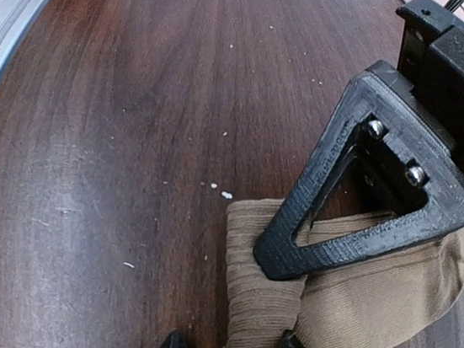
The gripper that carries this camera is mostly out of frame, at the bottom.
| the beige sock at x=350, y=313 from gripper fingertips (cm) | 5.9 |
